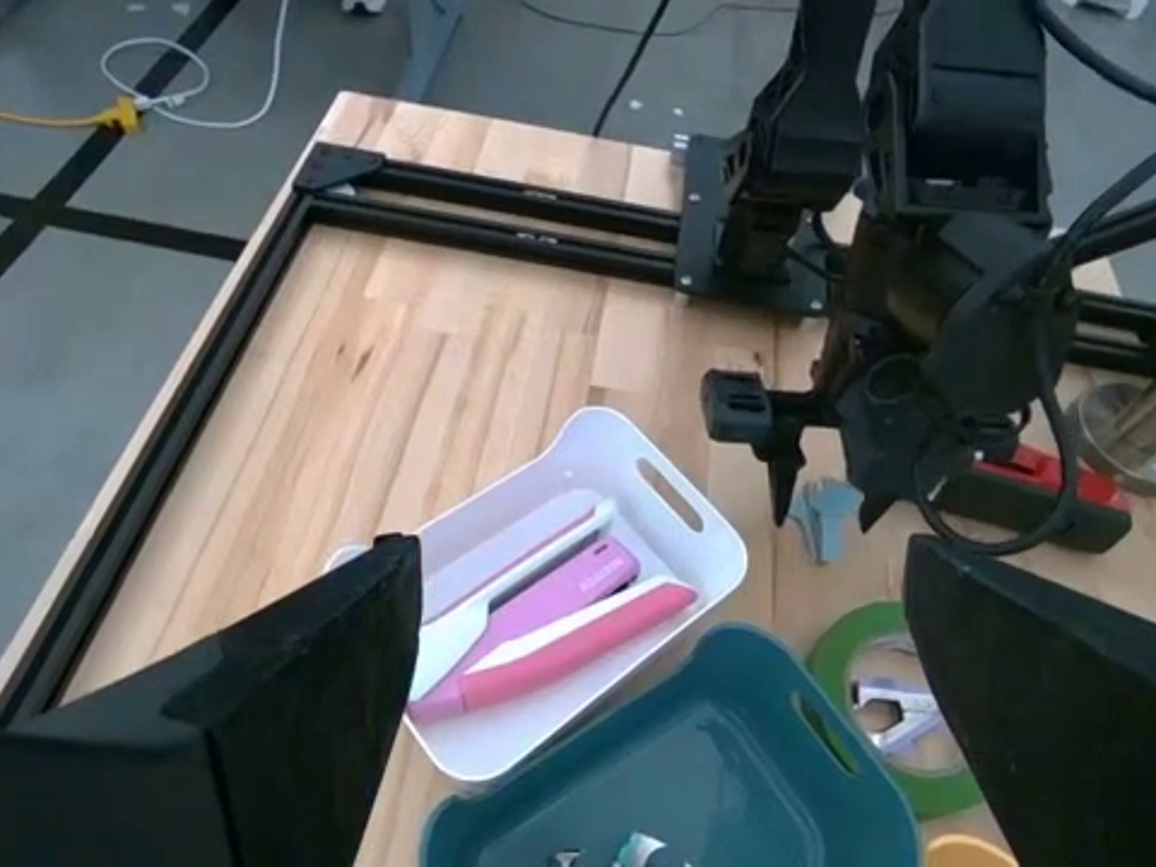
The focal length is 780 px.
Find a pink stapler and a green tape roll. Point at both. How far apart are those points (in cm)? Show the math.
Pink stapler: pixel (516, 637), depth ≈ 42.9 cm
Green tape roll: pixel (940, 793), depth ≈ 42.6 cm
Difference across the image ≈ 24.9 cm
Depth difference = 42.9 - 42.6 = 0.3 cm
Distance = √(difference across the image² + depth difference²) = √(24.9² + 0.3²) = 24.9 cm
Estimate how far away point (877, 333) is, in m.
0.394
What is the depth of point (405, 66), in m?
2.282
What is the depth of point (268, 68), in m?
2.212
